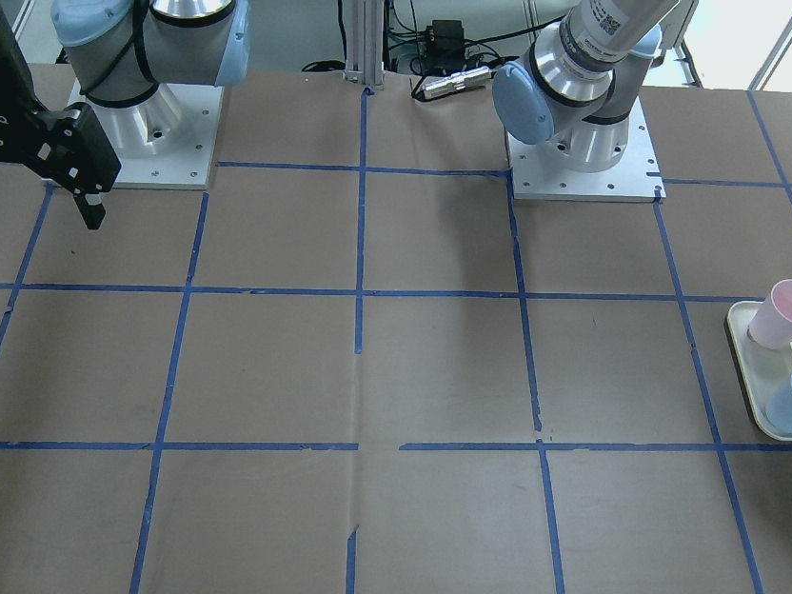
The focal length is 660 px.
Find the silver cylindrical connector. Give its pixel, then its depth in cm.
(464, 78), 118.1 cm
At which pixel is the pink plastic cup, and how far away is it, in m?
(791, 306), 0.937 m
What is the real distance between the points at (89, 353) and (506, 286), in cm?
59.5
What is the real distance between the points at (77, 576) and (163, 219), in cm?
53.1
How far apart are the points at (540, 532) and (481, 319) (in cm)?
30.8
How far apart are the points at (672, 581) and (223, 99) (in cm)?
101.9
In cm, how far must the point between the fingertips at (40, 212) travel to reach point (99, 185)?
8.7
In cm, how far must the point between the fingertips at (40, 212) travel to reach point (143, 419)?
38.4
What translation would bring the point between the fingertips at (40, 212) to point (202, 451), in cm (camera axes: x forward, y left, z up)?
30.3, -3.5, -24.0
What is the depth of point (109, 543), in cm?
77.9
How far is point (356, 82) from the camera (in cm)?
117.8
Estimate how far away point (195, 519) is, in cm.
79.8
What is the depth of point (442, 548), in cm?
79.7
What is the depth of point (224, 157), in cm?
108.9
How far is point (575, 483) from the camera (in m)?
0.840
